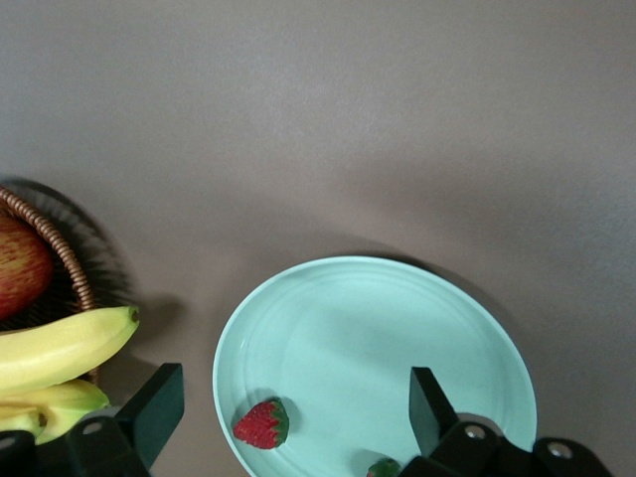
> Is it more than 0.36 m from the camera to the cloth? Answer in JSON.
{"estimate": null}
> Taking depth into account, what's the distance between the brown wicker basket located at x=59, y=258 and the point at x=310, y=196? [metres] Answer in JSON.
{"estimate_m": 0.188}
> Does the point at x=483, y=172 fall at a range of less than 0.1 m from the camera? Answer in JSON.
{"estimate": false}
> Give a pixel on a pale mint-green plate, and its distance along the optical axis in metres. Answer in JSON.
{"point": [397, 328], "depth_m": 0.240}
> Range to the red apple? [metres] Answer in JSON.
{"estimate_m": 0.243}
